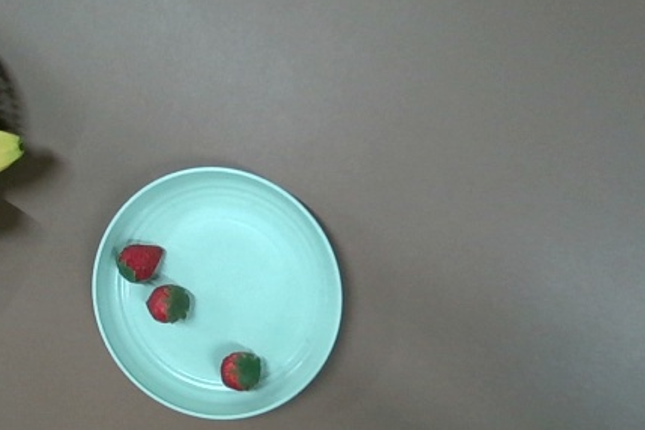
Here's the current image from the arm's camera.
Query: Not the length, the width: how wide is the plate (centimetres)? Roughly is fine. Format: JSON
Result: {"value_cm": 20}
